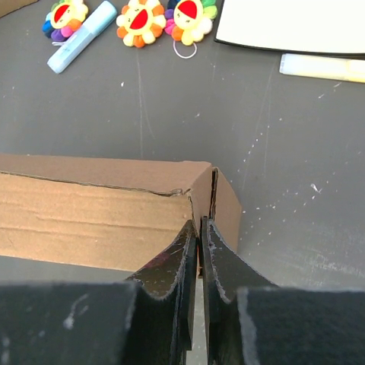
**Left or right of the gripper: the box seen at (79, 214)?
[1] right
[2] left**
[2] left

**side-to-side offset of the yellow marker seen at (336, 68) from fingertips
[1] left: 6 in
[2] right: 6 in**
[2] right: 6 in

